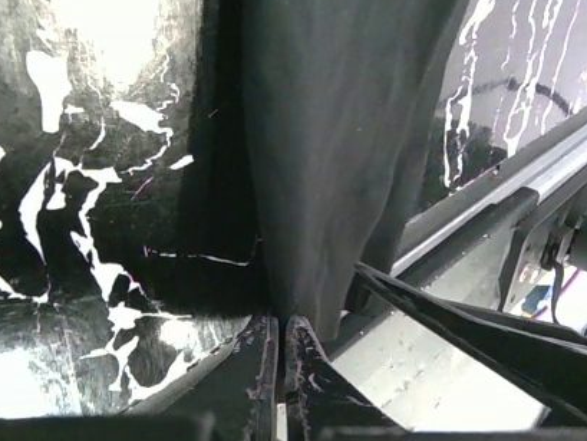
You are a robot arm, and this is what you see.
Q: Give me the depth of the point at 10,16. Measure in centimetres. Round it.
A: 9
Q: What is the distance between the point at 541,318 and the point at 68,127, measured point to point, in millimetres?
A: 430
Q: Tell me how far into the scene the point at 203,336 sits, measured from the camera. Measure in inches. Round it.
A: 6
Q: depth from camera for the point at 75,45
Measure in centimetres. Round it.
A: 10
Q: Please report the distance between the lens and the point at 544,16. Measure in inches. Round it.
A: 10
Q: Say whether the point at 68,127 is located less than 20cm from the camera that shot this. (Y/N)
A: Y
